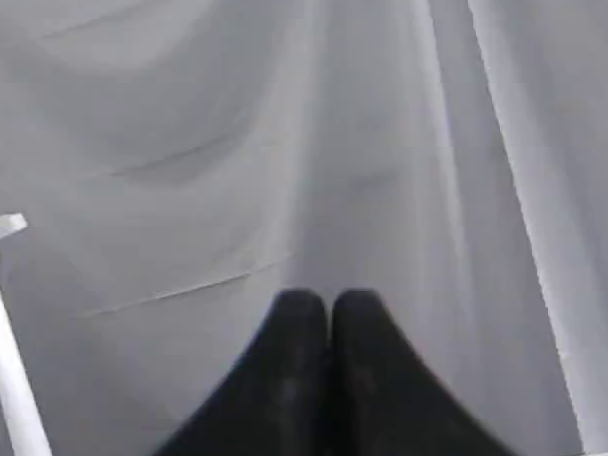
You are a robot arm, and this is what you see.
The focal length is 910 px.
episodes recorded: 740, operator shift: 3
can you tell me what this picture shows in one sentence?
a pale grey sheet with folds and creases hangs behind a pair of dark, blurry gripper fingers, with a white pole-like thing at the left edge.
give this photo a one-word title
drapery
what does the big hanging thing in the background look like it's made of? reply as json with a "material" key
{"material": "fabric"}
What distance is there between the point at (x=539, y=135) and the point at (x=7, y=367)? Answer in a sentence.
It comes to 0.9 m.
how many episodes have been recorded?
740 episodes
